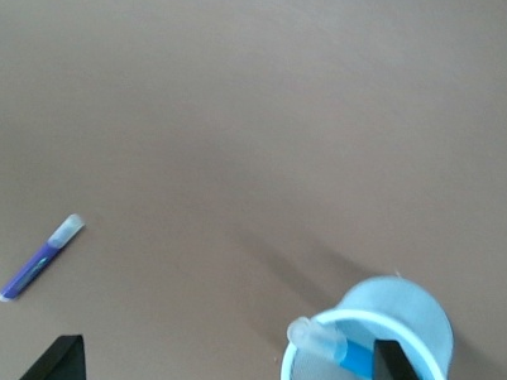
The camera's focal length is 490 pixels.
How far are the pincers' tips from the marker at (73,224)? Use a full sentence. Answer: The straight-line distance between the gripper tips and the marker at (73,224) is 33.7 cm.
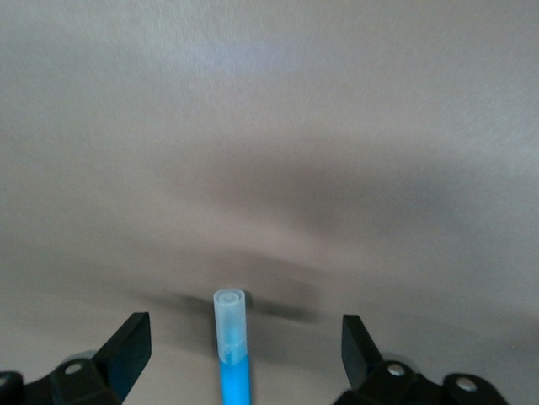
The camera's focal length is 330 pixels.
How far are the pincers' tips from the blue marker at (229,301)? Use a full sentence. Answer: The straight-line distance between the gripper tips and the blue marker at (229,301) is 1.6 cm.
